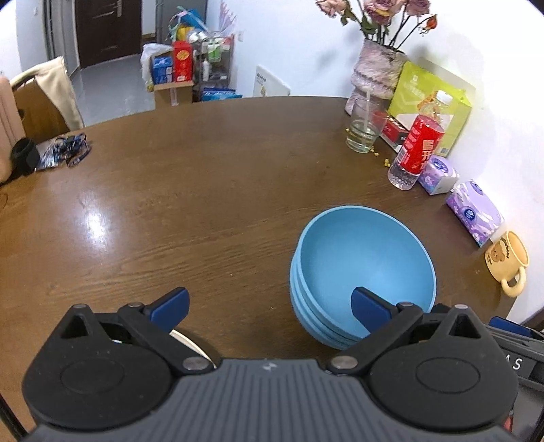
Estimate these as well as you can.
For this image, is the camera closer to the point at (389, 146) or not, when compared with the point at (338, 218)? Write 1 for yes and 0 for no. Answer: 0
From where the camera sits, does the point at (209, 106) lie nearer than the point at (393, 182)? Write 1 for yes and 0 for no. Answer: 0
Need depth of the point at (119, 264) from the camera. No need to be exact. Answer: Approximately 301 mm.
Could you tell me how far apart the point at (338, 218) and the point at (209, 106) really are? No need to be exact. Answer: Approximately 497 mm.
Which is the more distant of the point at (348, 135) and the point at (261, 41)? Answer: The point at (261, 41).
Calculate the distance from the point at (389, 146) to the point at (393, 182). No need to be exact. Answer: Approximately 175 mm.
